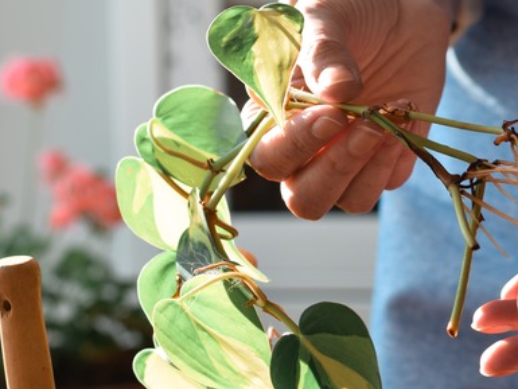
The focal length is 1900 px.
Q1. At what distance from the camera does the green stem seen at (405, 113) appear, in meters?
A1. 0.836 m

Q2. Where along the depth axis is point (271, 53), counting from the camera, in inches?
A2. 32.6 in

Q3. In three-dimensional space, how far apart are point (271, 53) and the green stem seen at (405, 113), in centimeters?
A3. 6.4 cm

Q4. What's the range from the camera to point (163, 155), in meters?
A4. 0.882 m

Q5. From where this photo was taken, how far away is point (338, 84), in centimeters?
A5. 84.5 cm

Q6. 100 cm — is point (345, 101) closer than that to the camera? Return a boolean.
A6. true

